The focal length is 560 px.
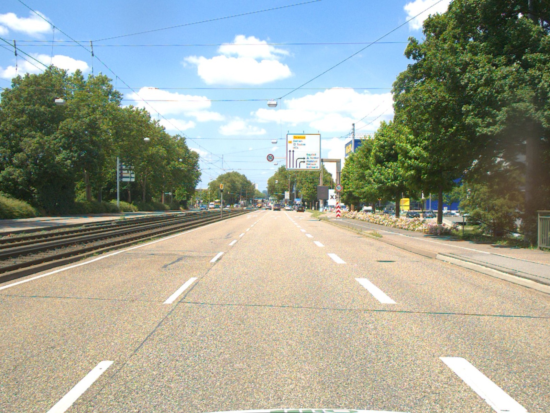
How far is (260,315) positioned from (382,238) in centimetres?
1762

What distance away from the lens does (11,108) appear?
172 feet

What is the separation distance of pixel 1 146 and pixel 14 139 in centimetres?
171

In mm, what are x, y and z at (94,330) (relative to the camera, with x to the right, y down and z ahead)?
(-2014, 1321, 6243)

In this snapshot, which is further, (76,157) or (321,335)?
(76,157)

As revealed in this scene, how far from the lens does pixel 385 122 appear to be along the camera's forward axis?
43.3 meters

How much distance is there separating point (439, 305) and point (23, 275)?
24.8ft

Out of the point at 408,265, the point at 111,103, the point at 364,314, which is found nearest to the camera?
the point at 364,314

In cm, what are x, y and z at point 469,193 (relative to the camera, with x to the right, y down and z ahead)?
(2237, -146, 6362)

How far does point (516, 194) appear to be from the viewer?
22.0 meters

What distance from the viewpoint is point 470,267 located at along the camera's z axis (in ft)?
42.9

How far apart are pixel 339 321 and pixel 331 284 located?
3.09 metres

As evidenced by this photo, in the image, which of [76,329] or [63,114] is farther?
[63,114]

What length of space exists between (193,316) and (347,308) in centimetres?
215

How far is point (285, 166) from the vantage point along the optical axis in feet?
182

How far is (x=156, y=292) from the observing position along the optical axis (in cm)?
886

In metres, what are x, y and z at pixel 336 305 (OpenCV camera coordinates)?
(0.87, 1.35, 7.89)

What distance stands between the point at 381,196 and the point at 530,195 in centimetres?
3508

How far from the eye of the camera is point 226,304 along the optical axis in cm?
794

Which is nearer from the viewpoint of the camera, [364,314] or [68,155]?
[364,314]

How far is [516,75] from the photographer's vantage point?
1738 cm

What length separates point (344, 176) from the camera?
64914mm

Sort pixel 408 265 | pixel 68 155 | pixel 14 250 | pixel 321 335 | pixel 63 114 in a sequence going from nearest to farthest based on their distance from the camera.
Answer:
pixel 321 335 → pixel 408 265 → pixel 14 250 → pixel 68 155 → pixel 63 114
